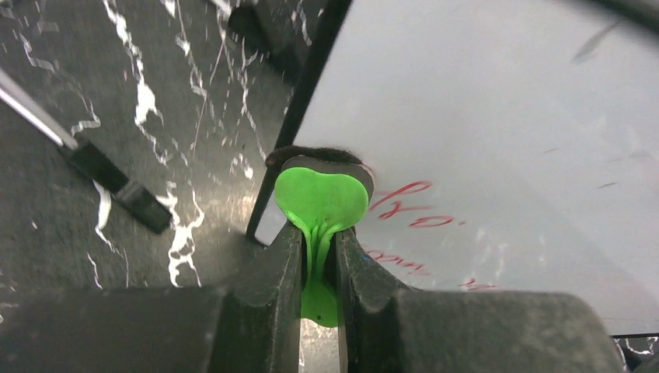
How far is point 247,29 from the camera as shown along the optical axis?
254 mm

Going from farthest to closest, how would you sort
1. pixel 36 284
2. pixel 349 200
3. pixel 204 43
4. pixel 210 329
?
1. pixel 204 43
2. pixel 36 284
3. pixel 349 200
4. pixel 210 329

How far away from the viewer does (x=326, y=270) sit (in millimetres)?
126

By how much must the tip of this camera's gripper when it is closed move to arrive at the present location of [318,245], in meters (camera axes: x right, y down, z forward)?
(0.000, 0.003, -0.021)

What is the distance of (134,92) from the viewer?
0.227m

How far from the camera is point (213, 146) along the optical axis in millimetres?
239

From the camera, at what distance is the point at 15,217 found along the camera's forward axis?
189 millimetres

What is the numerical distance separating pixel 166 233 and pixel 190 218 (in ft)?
0.057

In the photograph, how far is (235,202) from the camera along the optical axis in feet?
0.774

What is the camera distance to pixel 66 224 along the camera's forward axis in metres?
0.197

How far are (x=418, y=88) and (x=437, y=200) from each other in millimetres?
64

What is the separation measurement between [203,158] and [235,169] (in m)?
0.023

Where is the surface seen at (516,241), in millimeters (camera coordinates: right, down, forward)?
(94, 25, 162)

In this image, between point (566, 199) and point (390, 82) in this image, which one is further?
point (566, 199)

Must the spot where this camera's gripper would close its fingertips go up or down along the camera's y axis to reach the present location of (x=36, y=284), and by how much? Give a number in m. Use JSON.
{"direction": "down", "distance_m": 0.036}

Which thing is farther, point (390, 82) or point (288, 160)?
point (288, 160)

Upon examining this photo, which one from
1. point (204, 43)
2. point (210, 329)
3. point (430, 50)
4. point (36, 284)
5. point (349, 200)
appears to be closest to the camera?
point (210, 329)

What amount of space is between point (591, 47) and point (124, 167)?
9.29 inches

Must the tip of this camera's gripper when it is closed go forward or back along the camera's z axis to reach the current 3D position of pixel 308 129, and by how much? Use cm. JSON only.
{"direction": "back", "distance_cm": 3.0}

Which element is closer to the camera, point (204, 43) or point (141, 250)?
point (141, 250)

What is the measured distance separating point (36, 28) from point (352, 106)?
234 millimetres

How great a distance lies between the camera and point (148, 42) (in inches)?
9.33

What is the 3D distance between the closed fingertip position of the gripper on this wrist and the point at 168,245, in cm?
11.9

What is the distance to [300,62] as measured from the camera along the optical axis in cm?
27.9

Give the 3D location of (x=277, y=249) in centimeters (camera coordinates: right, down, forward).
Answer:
(-1.5, 1.9, 10.8)

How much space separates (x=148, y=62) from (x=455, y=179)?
0.722ft

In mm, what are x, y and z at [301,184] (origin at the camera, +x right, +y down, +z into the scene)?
(-8, -2, 127)
